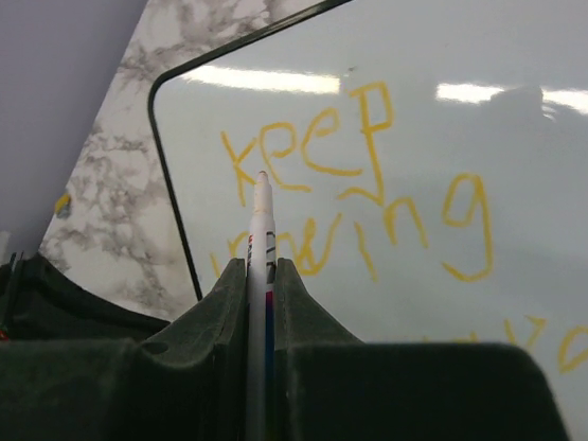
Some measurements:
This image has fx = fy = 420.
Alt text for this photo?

A black gripper holds a slim, pointed white object in front of a whiteboard with yellow handwriting.

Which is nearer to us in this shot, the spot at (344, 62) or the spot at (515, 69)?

spot at (515, 69)

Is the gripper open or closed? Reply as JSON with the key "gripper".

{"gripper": "closed"}

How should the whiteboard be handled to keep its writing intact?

By its edges, without rubbing the surface

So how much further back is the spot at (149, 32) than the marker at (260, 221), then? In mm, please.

509

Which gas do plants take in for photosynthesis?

Carbon dioxide

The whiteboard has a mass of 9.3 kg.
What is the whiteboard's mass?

9.3 kg

